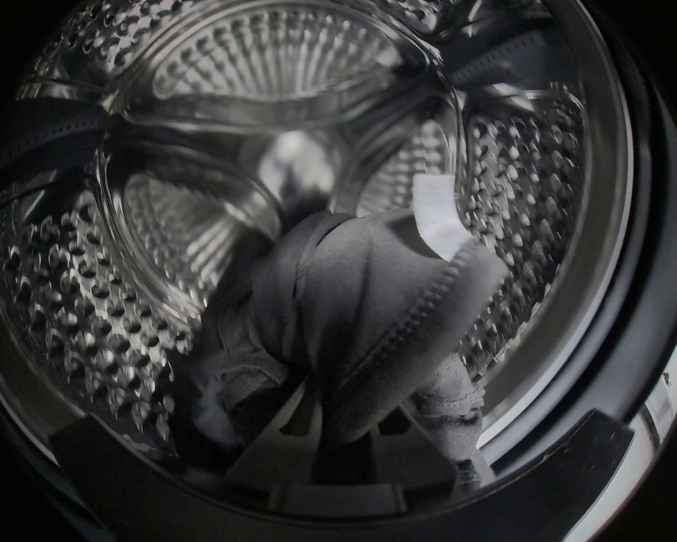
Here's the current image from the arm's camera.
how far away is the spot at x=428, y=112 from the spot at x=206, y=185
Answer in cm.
28cm.
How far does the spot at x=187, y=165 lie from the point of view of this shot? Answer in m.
0.14m.
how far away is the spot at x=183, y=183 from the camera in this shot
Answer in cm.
14cm.
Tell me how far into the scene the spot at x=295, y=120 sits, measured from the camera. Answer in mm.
138mm.
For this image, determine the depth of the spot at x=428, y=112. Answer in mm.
176mm.
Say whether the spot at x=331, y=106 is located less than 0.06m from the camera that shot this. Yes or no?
No.
